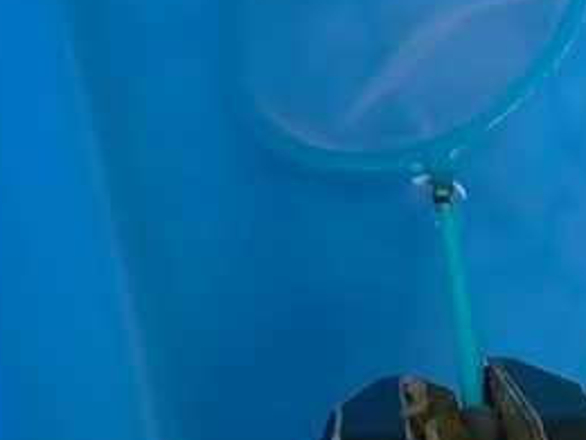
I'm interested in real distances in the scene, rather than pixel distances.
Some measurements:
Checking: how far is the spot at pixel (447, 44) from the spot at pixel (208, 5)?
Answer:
4.5 cm
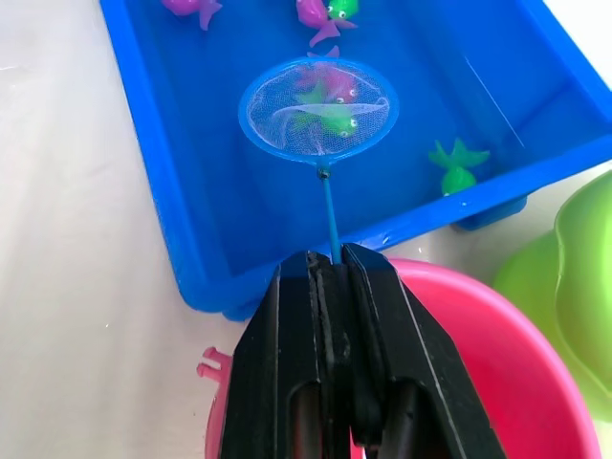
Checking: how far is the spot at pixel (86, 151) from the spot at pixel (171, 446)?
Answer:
17.6 cm
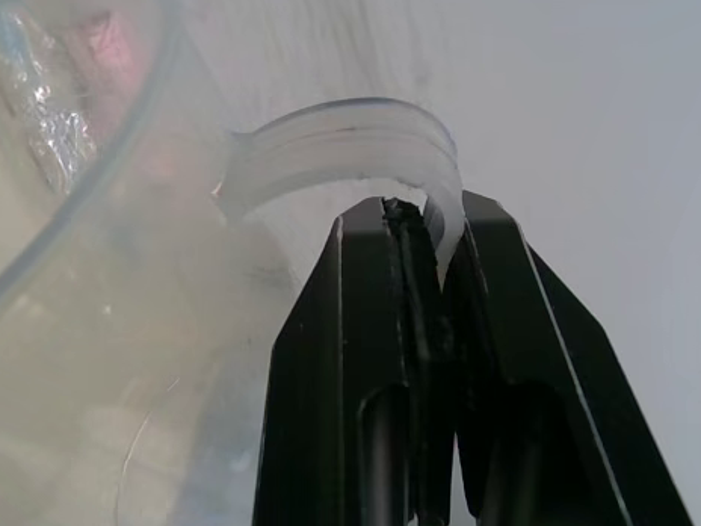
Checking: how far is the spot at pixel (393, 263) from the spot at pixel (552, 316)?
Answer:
1.9 cm
